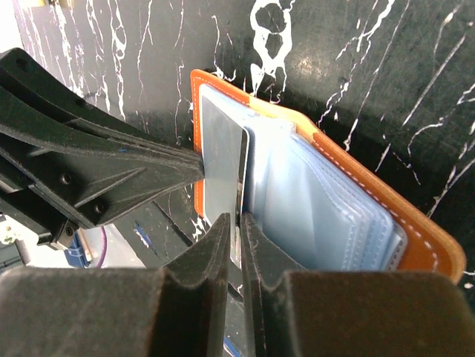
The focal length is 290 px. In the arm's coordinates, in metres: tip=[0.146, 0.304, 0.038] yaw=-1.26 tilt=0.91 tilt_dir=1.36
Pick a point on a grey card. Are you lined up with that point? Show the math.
Grey card: at (223, 156)
Spot straight below the gripper: (239, 218)
Offset right in the picture ≈ -0.019 m
Offset up in the picture ≈ 0.027 m
Picture right, in the arm's axes = (cos(yaw), sin(yaw)) = (cos(-1.26), sin(-1.26)) = (0.306, -0.952)
Picture up, in the arm's axes = (-sin(yaw), cos(yaw)) = (0.952, 0.306)
Move = offset right × picture right + offset up × picture up = -0.019 × (0.306, -0.952) + 0.027 × (0.952, 0.306) = (0.020, 0.026) m
New position = tip + move = (0.146, 0.304) + (0.020, 0.026) = (0.166, 0.330) m
Distance to move = √(0.020² + 0.026²) = 0.033 m
Lined up (within 0.02 m)? 0.033 ≥ 0.02, so no
